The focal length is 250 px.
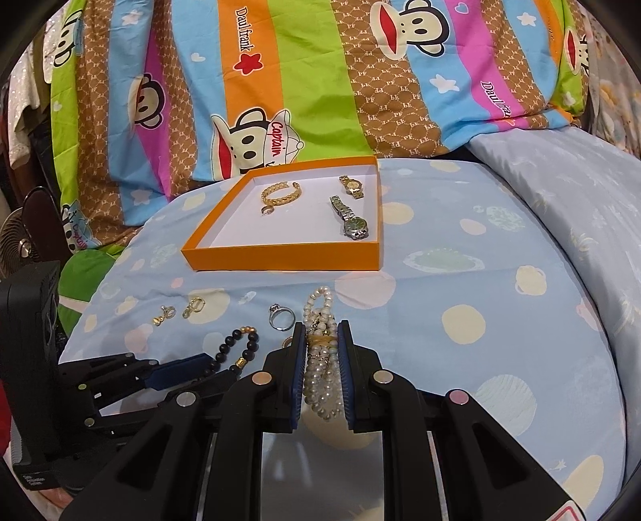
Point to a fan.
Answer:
(20, 245)

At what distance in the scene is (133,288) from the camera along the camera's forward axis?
0.273 m

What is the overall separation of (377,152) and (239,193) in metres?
0.263

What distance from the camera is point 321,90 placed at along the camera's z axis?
1.348 feet

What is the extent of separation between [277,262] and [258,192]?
195 mm

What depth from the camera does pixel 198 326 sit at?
0.205 m

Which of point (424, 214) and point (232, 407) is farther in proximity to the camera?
point (424, 214)

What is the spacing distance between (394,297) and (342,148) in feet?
1.199

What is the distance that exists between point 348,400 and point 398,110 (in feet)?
1.685

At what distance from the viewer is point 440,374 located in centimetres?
13.7

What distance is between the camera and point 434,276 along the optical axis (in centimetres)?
19.5

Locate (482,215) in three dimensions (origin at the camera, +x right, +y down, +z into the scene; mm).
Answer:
(186, -63, 238)

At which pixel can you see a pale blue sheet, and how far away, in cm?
(480, 280), 18.0 cm

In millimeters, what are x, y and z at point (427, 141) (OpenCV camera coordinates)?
(184, -224, 363)

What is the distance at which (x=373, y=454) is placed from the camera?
0.365ft

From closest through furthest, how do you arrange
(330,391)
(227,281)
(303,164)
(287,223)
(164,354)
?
(330,391)
(164,354)
(227,281)
(287,223)
(303,164)

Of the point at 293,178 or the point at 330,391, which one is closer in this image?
the point at 330,391

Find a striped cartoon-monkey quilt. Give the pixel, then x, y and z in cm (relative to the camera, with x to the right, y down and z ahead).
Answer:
(320, 79), at (-0.3, -39.5, 40.6)

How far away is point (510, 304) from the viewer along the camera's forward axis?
0.510 ft

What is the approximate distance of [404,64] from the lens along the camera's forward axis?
0.380 meters
